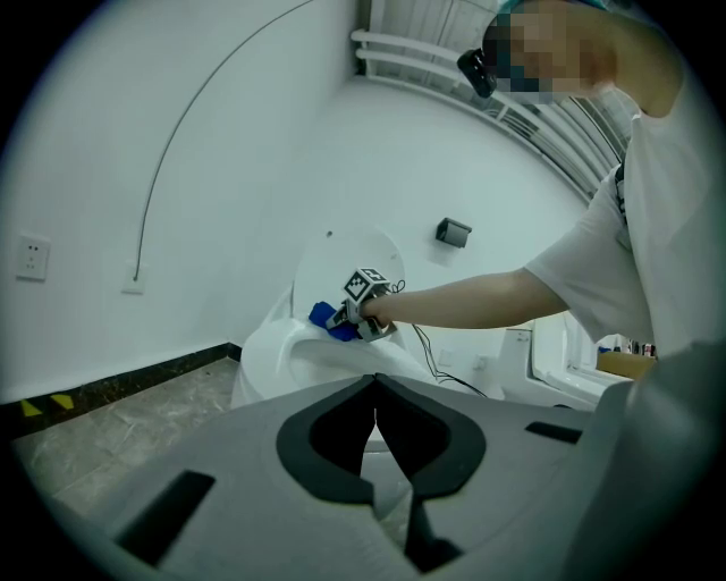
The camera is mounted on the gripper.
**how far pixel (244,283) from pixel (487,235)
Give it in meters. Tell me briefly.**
roughly 1.535 meters

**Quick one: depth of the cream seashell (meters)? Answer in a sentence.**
I don't see a cream seashell.

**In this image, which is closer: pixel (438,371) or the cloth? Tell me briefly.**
Closer: the cloth

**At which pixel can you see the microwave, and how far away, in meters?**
I don't see the microwave anywhere in the frame.

